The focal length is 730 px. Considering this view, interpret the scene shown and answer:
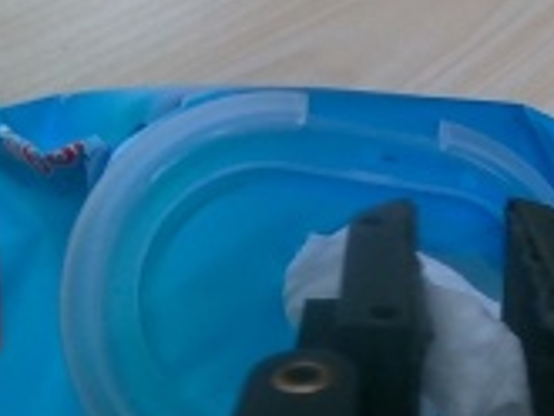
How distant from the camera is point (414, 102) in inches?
5.93

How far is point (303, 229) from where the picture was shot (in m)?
0.140

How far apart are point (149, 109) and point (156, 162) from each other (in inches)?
1.10

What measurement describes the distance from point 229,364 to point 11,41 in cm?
17.3

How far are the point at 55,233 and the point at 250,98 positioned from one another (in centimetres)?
5.7

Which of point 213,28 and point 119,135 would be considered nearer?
point 119,135

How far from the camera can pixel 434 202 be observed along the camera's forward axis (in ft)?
0.453

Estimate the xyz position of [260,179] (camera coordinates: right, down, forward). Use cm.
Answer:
(-0.3, -0.5, 13.9)

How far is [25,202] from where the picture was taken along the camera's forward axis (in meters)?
0.171

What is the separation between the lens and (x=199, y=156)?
13.9 centimetres

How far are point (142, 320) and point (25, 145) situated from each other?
2.02 inches

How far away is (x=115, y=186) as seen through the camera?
13.5 cm

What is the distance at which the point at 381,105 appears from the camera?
0.148 meters

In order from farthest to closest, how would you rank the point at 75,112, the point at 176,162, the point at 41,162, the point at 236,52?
1. the point at 236,52
2. the point at 75,112
3. the point at 41,162
4. the point at 176,162

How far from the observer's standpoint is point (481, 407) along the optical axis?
80 mm

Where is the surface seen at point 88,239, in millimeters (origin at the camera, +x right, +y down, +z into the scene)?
(-32, 6, 133)

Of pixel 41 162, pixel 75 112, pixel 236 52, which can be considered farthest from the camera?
pixel 236 52

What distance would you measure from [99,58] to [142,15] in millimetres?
24

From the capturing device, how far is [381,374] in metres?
0.076

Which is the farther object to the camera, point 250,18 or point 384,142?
point 250,18

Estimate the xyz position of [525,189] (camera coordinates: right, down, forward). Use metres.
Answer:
(0.050, -0.004, 0.141)

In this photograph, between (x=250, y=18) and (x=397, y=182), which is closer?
(x=397, y=182)

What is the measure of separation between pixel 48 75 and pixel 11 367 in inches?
4.85
